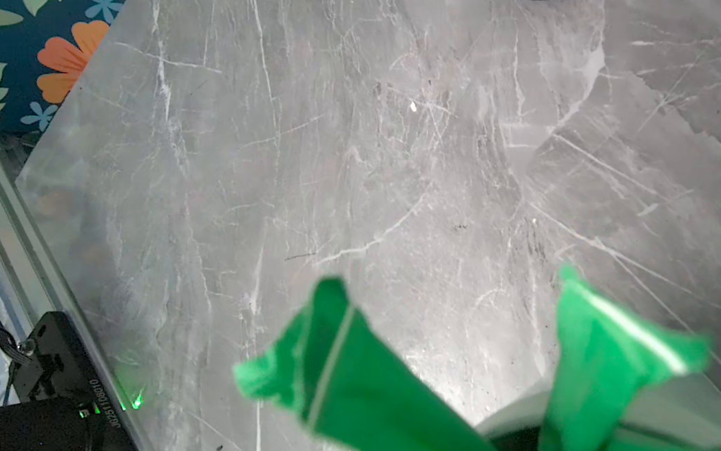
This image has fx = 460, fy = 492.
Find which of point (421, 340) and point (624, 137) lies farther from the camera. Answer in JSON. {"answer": "point (421, 340)"}
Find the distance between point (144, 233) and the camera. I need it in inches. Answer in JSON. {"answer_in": 16.8}
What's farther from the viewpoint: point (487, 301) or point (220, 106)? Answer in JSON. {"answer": "point (220, 106)"}
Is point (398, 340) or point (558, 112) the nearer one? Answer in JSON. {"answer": "point (558, 112)"}
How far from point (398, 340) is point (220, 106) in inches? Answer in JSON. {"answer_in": 8.9}
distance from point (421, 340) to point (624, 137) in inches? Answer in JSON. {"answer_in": 6.2}
